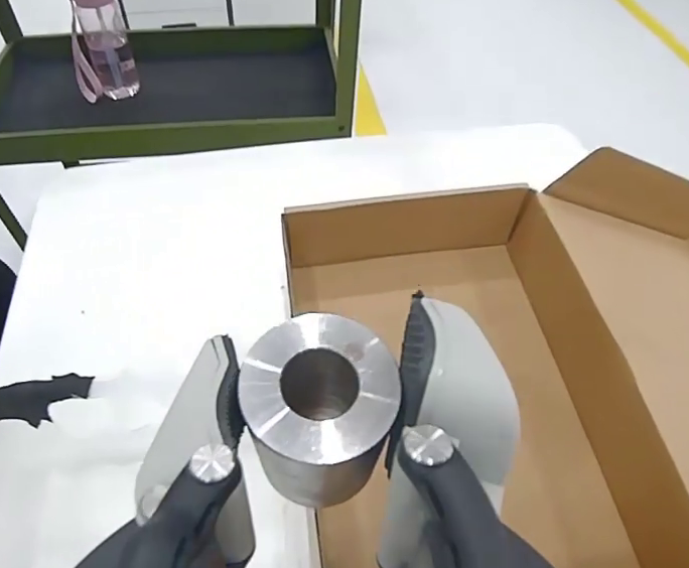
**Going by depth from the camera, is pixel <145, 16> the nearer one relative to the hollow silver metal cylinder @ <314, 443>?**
No.

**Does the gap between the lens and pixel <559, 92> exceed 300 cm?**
No.

